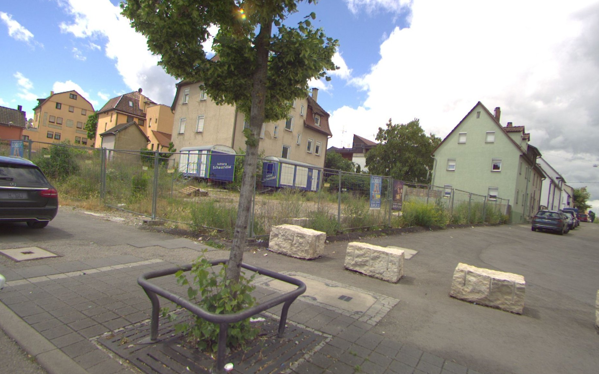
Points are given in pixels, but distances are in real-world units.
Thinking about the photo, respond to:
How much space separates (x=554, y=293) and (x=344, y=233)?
5.09 meters

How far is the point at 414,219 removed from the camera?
13.8 meters

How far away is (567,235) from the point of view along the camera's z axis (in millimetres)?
22015

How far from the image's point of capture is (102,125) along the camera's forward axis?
62.1 m

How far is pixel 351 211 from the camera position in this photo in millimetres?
10668

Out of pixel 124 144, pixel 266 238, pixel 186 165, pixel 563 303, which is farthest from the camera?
pixel 124 144

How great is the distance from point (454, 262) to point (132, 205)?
404 inches

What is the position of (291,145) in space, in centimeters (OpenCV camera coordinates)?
(-79, -407, 3265)

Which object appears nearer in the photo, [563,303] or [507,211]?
[563,303]

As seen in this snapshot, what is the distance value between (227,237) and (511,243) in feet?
42.0

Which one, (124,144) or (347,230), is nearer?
(347,230)

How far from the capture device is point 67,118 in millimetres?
69599

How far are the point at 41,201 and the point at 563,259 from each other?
610 inches

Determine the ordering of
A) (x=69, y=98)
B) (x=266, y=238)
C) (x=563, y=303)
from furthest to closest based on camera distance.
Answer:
1. (x=69, y=98)
2. (x=266, y=238)
3. (x=563, y=303)

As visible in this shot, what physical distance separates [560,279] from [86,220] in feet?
39.7

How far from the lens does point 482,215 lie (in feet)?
73.1

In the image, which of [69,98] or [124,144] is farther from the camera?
[69,98]

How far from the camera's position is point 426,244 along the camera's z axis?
10.1 meters

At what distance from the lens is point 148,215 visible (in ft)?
34.5

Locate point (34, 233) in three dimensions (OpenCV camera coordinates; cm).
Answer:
(-537, 91, 655)

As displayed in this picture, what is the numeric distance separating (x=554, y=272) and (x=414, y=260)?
4.26 metres

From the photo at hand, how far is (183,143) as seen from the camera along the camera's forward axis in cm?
3246

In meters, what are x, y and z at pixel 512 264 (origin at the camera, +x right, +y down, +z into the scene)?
(5.90, 2.07, 8.66)
